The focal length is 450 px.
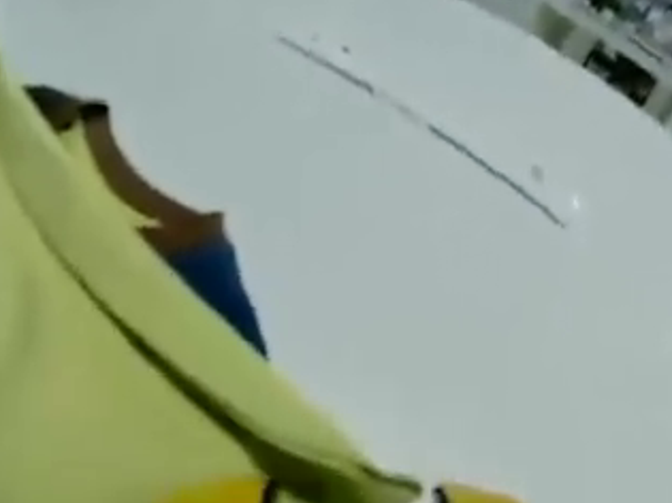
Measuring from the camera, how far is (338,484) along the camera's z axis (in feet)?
0.394

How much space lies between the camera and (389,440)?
0.465ft

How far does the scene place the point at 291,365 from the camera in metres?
0.154

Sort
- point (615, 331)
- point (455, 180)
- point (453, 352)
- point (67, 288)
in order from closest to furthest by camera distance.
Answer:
point (67, 288) → point (453, 352) → point (615, 331) → point (455, 180)

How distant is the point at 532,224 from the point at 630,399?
120 millimetres

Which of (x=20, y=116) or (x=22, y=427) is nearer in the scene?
(x=22, y=427)

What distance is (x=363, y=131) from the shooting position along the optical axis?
0.915 feet

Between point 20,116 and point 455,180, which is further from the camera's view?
point 455,180

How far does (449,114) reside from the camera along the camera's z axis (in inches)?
13.01

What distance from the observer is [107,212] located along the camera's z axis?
167 millimetres

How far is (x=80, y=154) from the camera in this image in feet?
0.634

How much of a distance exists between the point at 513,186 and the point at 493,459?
0.193m

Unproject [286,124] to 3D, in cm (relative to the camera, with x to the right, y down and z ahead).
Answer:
(-2.9, -7.6, 26.2)

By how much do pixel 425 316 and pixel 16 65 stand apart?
330 mm

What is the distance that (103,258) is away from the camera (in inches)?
6.05

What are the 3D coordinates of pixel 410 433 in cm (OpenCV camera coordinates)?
(2.6, 6.3, 14.5)

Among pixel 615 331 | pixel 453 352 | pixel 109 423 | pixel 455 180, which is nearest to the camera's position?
pixel 109 423

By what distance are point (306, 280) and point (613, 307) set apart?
17.5 cm

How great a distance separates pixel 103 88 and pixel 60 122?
5.5 centimetres

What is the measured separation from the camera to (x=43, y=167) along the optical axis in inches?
6.91

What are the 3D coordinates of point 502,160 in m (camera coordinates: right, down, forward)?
(0.118, -0.066, 0.301)

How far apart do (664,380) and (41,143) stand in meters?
0.347

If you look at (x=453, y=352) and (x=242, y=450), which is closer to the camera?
(x=242, y=450)
